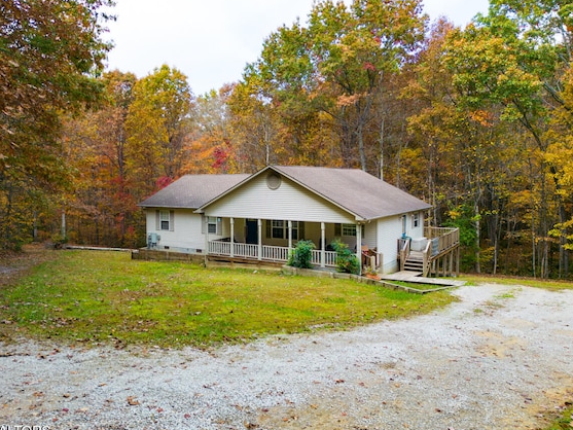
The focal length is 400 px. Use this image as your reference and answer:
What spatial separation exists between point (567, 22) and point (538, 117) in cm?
617

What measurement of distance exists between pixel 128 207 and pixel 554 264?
32.9m

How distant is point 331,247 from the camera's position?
65.4 feet

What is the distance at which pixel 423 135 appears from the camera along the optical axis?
31.0 m

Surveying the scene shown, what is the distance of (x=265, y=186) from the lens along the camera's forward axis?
64.2 feet

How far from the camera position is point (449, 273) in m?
23.7

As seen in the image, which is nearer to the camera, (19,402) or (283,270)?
(19,402)

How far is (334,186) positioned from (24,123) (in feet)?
44.3

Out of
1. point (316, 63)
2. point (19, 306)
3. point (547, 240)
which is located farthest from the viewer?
point (316, 63)

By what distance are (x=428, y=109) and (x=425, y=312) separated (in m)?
20.3

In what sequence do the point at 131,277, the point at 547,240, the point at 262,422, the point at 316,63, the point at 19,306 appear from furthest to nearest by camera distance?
the point at 316,63 → the point at 547,240 → the point at 131,277 → the point at 19,306 → the point at 262,422

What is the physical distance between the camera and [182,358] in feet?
24.0

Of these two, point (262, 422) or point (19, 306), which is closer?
point (262, 422)

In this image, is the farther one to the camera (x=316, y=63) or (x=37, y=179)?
(x=316, y=63)

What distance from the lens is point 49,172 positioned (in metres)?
15.1

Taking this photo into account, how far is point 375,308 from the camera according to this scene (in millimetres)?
11890

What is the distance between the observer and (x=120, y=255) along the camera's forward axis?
24.7m

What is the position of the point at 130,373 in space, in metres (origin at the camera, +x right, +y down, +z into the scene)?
(-2.59, 2.62, 6.52)

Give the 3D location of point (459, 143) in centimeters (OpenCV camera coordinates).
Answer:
(1254, -521, 2903)

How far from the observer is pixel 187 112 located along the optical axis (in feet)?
119

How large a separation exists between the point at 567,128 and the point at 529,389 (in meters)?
23.6

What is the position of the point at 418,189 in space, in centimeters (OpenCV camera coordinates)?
(1077, -208, 3271)

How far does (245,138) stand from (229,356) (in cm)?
2946
